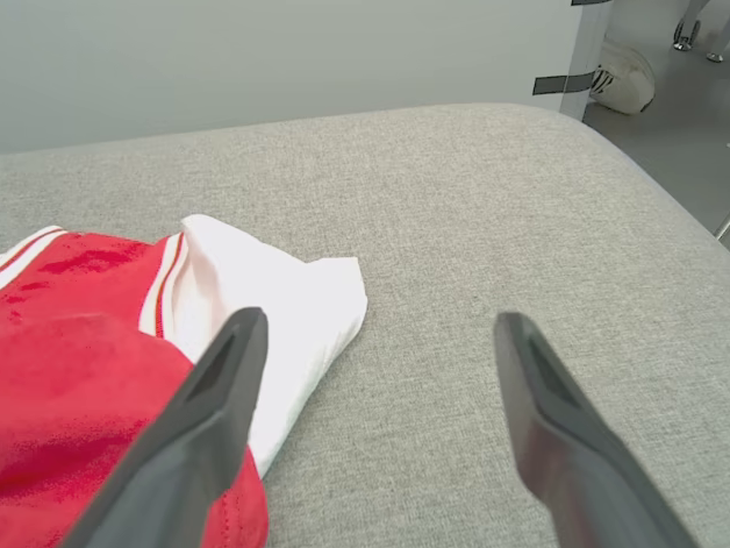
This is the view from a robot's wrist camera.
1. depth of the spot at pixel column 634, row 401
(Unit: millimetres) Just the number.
235
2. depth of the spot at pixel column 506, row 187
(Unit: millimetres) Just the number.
348
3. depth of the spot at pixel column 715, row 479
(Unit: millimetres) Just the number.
212
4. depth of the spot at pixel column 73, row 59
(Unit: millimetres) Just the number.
539
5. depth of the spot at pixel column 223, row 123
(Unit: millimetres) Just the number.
600
